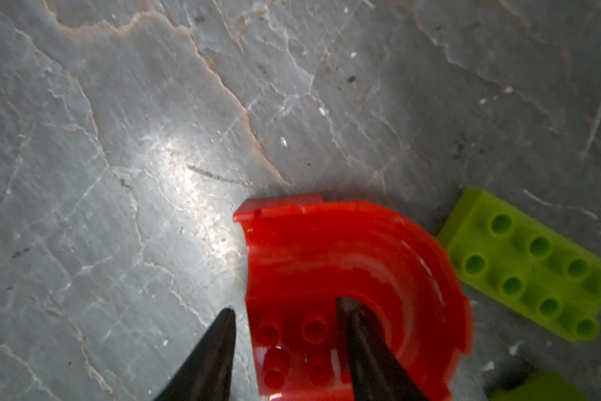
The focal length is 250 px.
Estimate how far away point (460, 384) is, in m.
0.112
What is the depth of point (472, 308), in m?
0.107
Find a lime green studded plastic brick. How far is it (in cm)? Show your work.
Pixel: (513, 258)
Endpoints: (508, 306), (552, 230)
Span in the image = sqrt((552 - 508)**2 + (306 - 230)**2) = 88 px
True span ~ 3.1 cm
Distance = focal length * true span / span in the image = 250 * 3.1 / 88 = 8.8 cm
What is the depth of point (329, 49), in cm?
9.3
